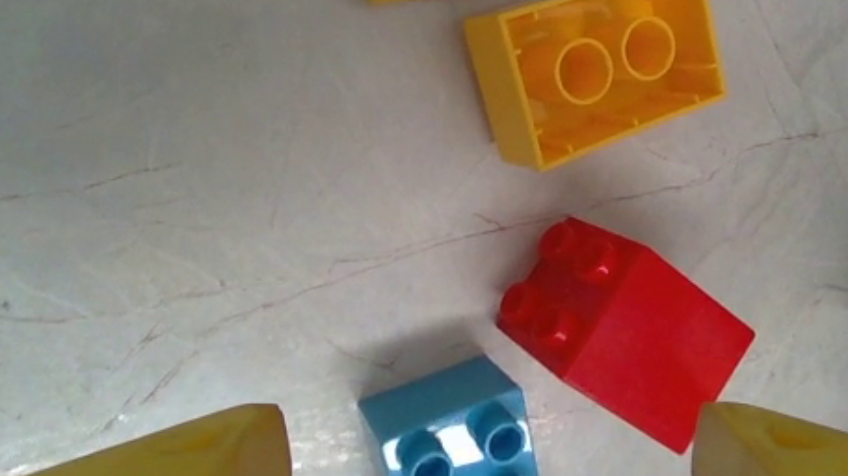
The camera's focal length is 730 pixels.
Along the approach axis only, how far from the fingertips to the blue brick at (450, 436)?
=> 0.041 m
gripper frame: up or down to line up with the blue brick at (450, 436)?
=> down
